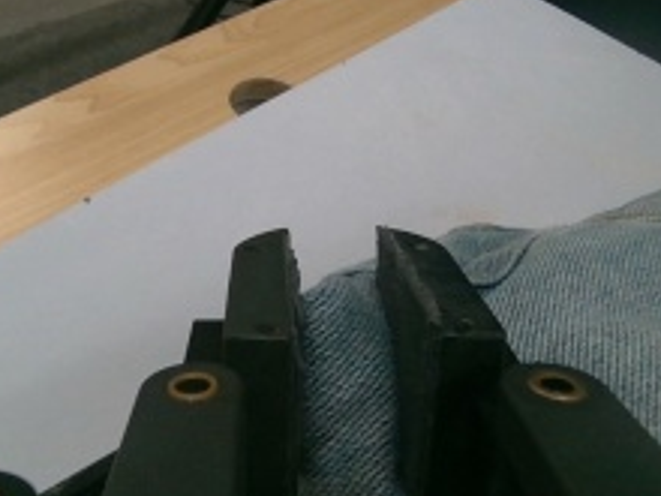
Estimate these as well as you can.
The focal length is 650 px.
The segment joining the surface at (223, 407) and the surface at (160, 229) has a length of 26.0 cm.
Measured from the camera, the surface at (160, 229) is 31.7 cm away.
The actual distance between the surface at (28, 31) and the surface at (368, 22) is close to 126.7 cm.
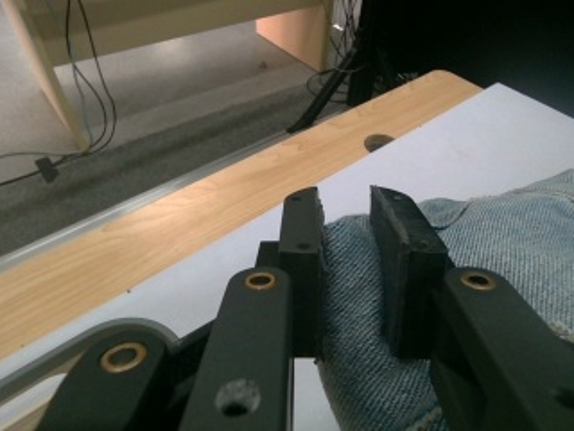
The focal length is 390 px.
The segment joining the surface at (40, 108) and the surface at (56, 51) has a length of 58.1 cm.
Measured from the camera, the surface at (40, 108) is 171.5 cm away.
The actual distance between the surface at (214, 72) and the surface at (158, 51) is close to 37.5 cm.
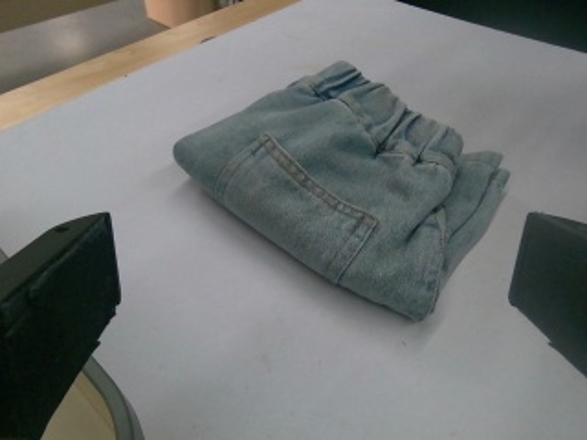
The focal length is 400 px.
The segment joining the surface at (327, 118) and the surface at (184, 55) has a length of 25.5 cm.
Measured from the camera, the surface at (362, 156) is 27.8 cm away.
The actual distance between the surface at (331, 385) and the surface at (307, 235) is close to 8.3 cm.
